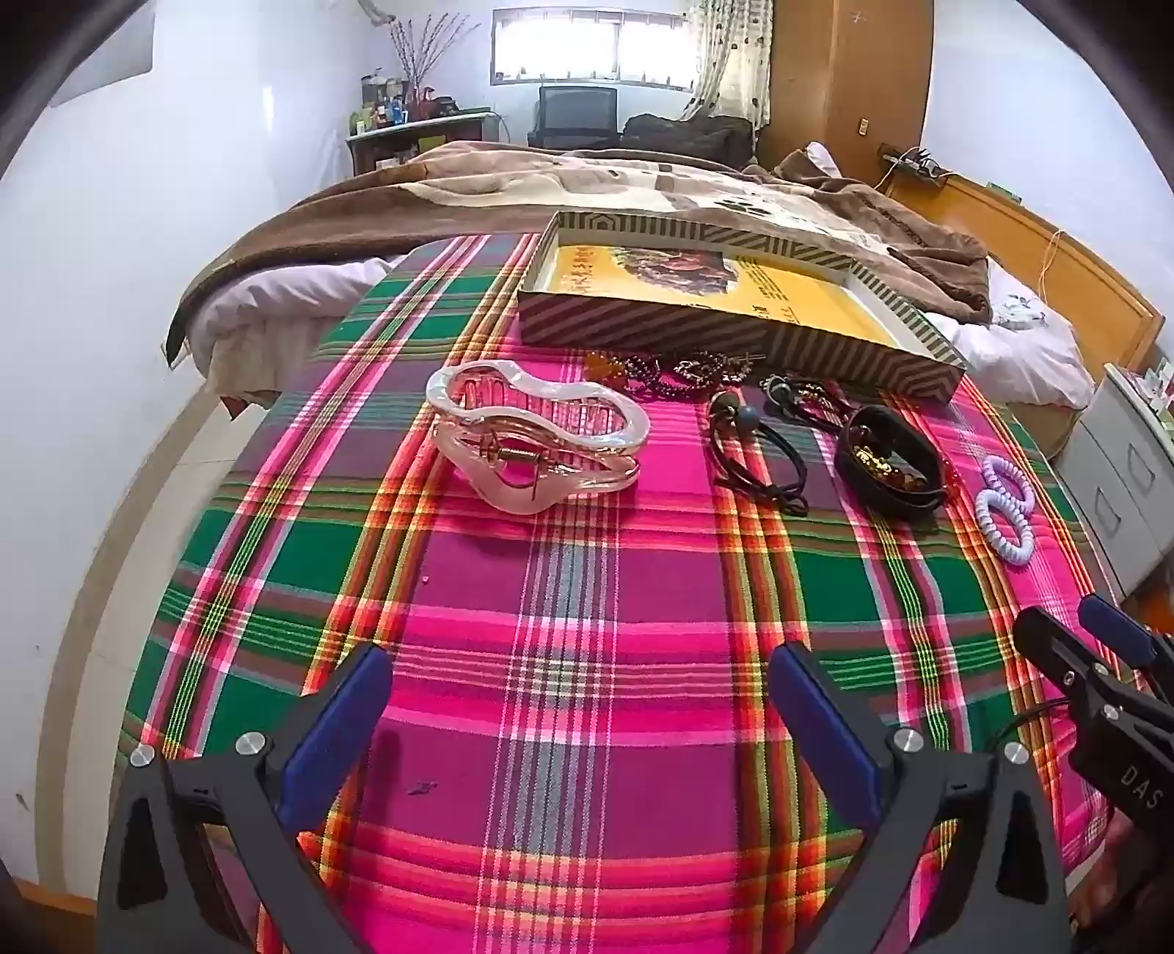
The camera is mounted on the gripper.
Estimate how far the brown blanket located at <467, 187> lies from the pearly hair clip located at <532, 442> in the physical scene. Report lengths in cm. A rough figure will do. They're about 76 cm apart.
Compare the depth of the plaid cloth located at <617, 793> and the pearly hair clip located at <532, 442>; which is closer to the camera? The plaid cloth, by the look of it.
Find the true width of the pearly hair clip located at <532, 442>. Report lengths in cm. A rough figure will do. I'd put it at 5 cm.
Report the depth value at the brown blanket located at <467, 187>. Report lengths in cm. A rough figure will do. Roughly 64 cm from the viewpoint.
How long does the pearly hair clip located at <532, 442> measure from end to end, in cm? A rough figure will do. Looks like 8 cm.
